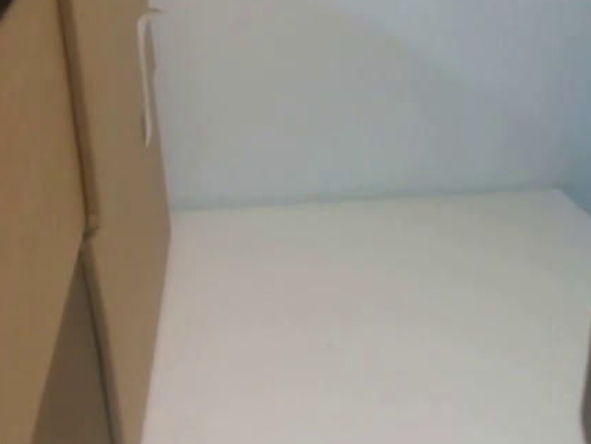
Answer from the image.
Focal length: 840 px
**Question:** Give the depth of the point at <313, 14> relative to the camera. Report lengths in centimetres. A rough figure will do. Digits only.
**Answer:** 72

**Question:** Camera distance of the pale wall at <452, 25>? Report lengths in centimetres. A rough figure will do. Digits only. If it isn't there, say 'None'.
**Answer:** 74

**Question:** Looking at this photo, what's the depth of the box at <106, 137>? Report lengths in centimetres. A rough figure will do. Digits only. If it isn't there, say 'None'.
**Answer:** 41

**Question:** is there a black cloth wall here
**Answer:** no

